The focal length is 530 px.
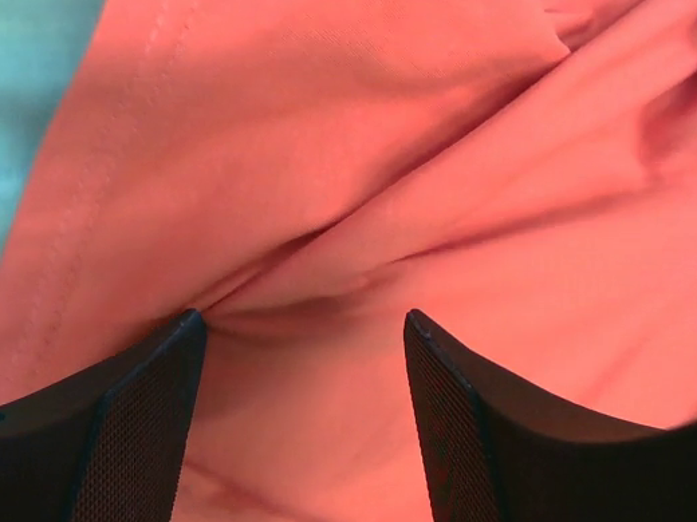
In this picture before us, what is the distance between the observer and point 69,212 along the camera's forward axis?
0.13 m

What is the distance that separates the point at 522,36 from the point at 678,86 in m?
0.09

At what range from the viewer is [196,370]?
0.14 m

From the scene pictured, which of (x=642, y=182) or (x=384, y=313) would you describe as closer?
(x=384, y=313)

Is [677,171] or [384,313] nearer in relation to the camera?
[384,313]

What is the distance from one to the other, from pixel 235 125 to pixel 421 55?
64 mm

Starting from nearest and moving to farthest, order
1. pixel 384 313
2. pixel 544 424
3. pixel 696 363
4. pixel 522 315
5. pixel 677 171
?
pixel 544 424 < pixel 384 313 < pixel 522 315 < pixel 677 171 < pixel 696 363

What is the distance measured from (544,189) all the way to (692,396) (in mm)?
150

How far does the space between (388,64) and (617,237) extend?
0.408 ft

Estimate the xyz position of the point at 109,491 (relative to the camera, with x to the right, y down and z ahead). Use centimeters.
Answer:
(-4.0, 3.9, 8.5)

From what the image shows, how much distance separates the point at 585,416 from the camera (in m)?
0.08

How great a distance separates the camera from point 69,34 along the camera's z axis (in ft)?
0.41

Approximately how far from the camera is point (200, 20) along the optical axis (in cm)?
13.8

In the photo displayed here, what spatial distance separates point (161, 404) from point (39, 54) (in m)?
0.09

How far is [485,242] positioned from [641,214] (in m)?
0.08

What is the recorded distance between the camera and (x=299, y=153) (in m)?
0.16

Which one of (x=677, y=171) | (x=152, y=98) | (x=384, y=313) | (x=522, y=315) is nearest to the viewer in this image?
(x=152, y=98)

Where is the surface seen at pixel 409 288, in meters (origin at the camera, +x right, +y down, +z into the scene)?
(0.020, 0.009, 0.179)

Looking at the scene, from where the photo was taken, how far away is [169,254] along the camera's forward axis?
0.15m

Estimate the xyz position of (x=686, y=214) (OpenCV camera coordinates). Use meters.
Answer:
(0.147, -0.020, 0.234)

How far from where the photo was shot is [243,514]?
0.567 ft

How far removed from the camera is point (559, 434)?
6.4cm
